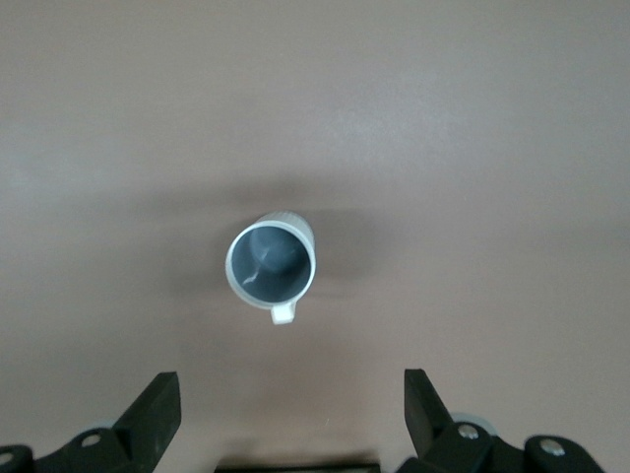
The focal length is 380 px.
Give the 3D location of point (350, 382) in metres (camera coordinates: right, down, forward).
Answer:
(0.042, 0.183, 0.481)

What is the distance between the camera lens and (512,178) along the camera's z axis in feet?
1.39

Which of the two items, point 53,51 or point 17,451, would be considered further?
point 53,51

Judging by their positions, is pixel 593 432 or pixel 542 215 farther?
pixel 593 432

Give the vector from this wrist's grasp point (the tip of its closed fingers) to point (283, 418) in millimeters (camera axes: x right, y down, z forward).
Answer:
(-33, 175, 330)

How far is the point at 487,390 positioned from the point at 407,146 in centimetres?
32.1

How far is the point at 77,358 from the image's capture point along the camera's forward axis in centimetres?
48.5

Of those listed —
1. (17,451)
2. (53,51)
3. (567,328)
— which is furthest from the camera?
(567,328)

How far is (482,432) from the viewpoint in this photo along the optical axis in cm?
10.3

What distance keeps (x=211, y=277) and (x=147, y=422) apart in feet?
1.13

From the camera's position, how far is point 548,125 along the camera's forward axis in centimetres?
41.1

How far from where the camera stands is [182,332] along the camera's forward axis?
0.47 m

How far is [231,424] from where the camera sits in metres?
0.50

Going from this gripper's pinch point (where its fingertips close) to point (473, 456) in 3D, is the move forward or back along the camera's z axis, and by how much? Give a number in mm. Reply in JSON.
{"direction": "back", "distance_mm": 71}

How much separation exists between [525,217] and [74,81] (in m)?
0.53

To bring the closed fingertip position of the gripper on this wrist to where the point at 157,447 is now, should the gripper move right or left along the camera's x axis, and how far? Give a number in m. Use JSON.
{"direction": "left", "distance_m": 0.044}

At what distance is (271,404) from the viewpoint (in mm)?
490

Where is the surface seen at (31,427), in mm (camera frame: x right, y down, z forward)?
(-384, 253, 507)

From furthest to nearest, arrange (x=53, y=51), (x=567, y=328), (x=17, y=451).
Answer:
(x=567, y=328), (x=53, y=51), (x=17, y=451)

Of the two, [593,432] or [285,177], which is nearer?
[285,177]

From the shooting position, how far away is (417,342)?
0.47 metres

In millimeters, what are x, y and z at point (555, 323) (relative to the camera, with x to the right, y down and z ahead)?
(288, 104, 457)

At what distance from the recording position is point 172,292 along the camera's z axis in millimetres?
463

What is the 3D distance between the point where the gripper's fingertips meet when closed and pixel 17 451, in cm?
9.4

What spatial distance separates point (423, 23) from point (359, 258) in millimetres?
261

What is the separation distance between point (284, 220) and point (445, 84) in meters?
0.23

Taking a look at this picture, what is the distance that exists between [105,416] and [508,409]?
526mm
